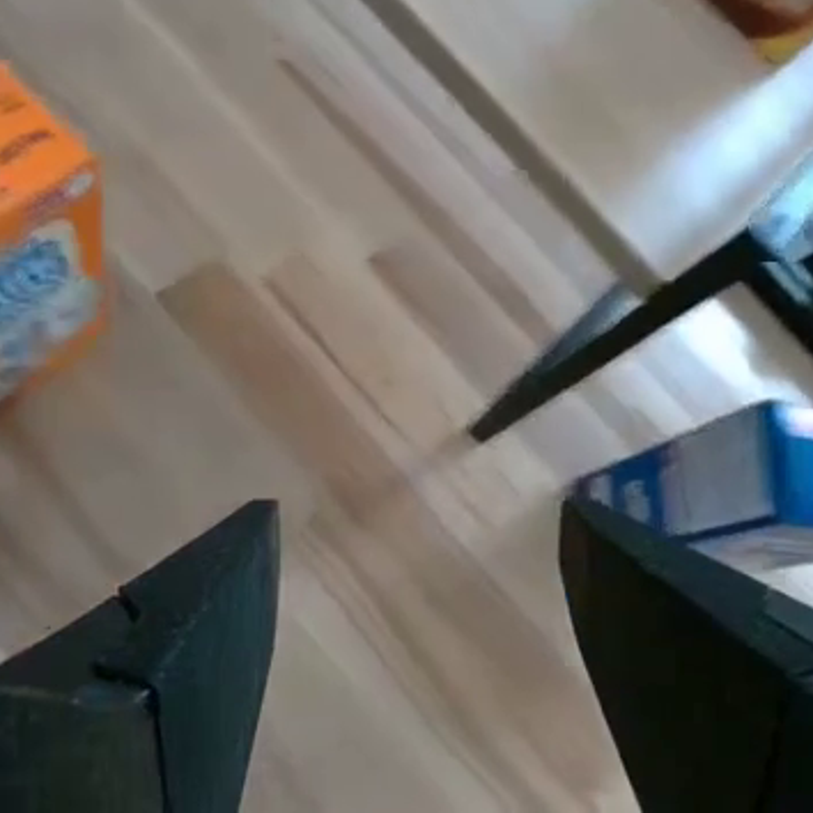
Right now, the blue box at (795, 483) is 7.3 inches from the gripper tips.
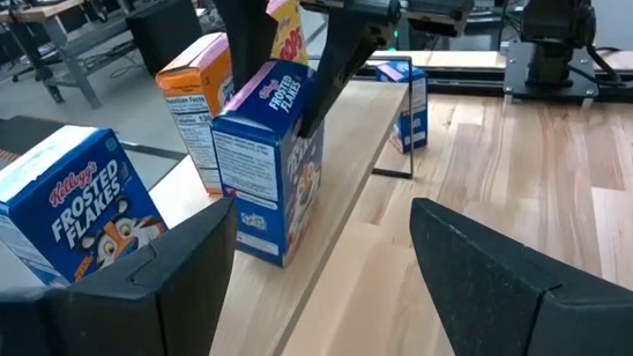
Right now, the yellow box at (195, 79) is 7.6 inches from the gripper tips.
